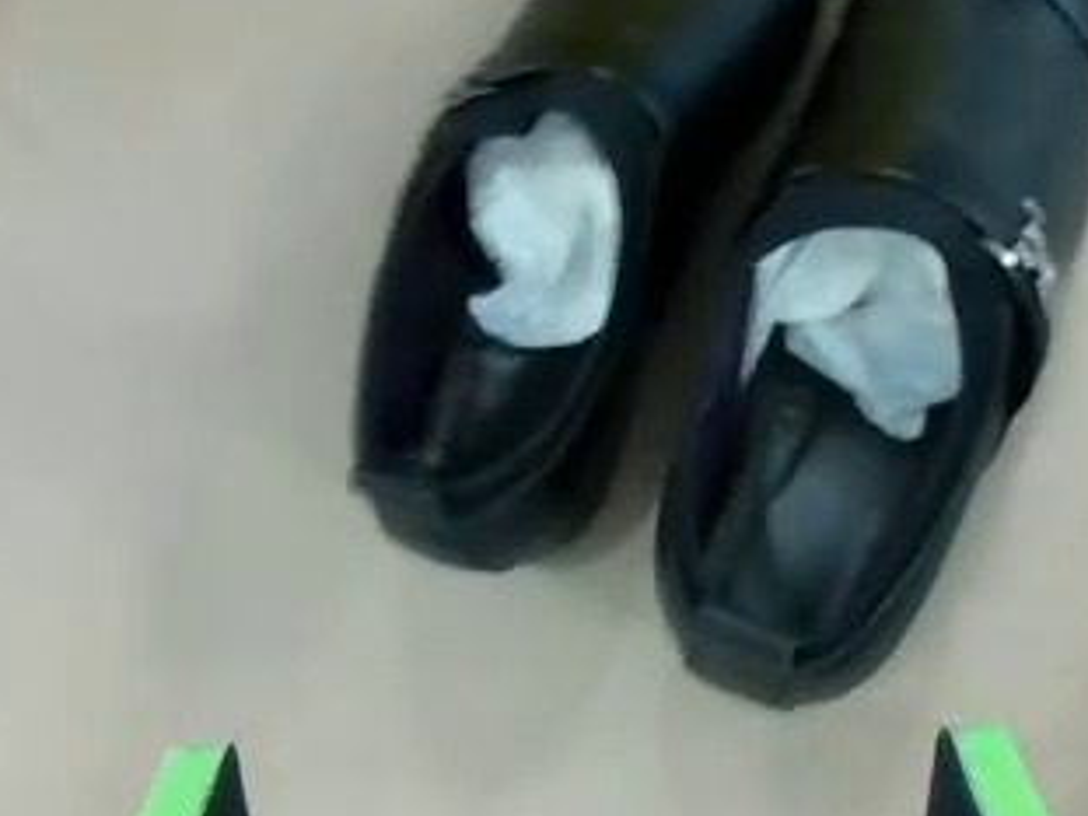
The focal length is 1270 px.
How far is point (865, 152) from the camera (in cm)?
30.1
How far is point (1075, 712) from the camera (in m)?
0.35
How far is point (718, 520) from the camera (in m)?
0.30
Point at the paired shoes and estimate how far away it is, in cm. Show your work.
Pixel: (851, 92)
Endpoints: (466, 77), (1046, 330)
Span in the image = √((1046 − 466)² + (330 − 77)²) = 633 px
True span ≈ 16.3 cm
Depth = focal length × true span / span in the image = 1270 × 16.3 / 633 = 32.7 cm
